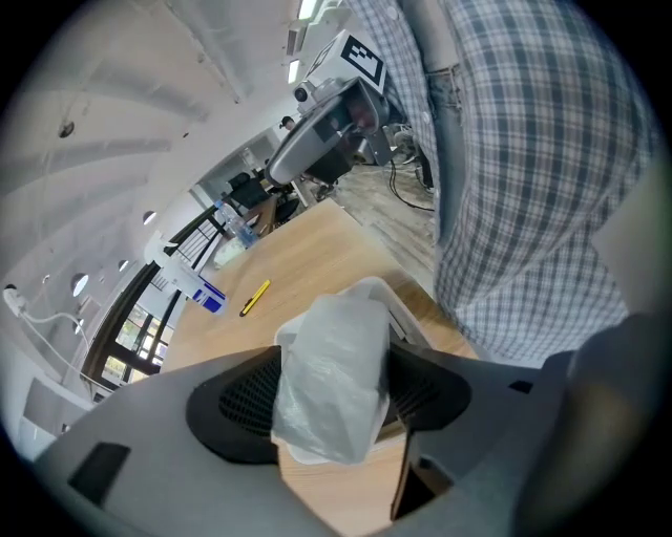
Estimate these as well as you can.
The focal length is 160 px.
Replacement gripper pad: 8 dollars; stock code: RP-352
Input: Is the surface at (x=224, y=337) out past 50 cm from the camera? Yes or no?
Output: no
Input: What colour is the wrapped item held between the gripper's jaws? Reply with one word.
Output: White
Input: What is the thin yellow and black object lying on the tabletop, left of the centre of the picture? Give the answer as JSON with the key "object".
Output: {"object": "utility knife"}
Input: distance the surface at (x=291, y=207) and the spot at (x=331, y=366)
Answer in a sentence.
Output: The distance is about 196.4 cm.
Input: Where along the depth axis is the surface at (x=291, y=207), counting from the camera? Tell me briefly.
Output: About 179.5 cm.
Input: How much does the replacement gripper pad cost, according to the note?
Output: 8 dollars
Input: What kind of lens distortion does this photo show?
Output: Strong fisheye distortion, dark corners
